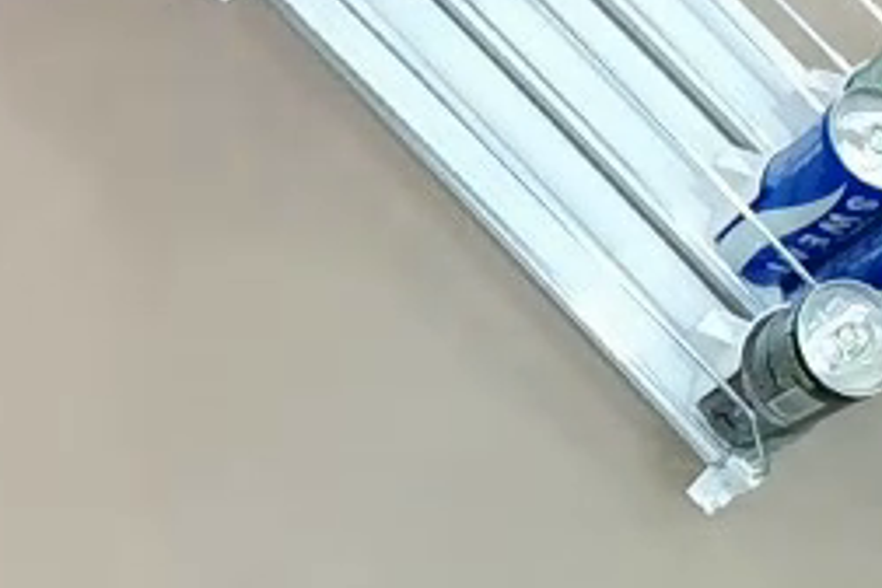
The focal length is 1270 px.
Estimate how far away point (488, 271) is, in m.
0.627
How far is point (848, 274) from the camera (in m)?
0.589
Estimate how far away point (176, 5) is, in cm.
62.4
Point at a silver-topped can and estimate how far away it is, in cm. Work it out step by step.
Pixel: (824, 355)
Endpoints: (777, 308), (822, 414)
Span in the image = √((822 − 777)² + (414 − 308)²) = 115 px
Actual span ≈ 5.0 cm
Depth = focal length × actual span / span in the image = 1270 × 5.0 / 115 = 55.2 cm
